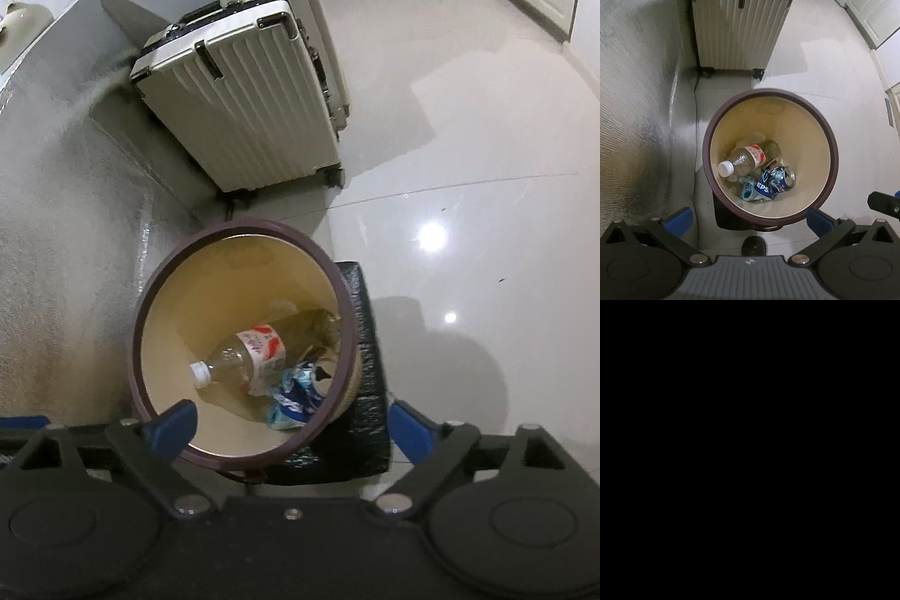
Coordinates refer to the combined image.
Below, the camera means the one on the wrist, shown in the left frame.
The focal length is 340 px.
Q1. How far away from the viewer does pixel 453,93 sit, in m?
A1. It's about 0.921m away.

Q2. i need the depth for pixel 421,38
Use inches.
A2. The depth is 41.1in.

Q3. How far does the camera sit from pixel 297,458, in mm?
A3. Its depth is about 508mm.

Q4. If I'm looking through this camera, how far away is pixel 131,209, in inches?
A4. Pixel 131,209 sits about 21.7in away.

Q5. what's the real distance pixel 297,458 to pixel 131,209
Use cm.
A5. ~51.7cm

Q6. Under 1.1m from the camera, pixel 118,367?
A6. yes

